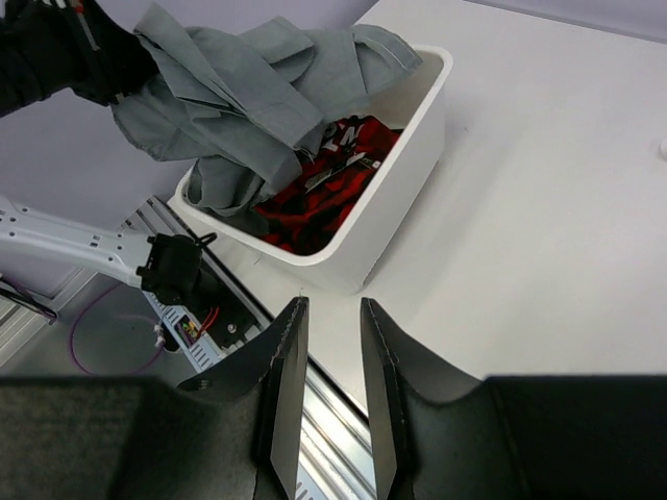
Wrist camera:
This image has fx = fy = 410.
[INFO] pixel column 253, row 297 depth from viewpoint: 64.5 centimeters.
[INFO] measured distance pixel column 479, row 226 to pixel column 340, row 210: 20.4 centimeters.
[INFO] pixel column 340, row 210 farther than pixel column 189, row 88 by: 12.5 centimeters.
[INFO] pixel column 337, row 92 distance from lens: 47.8 centimeters.
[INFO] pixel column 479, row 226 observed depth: 57.2 centimeters.
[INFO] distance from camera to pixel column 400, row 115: 61.8 centimeters.
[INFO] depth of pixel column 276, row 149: 46.5 centimeters.
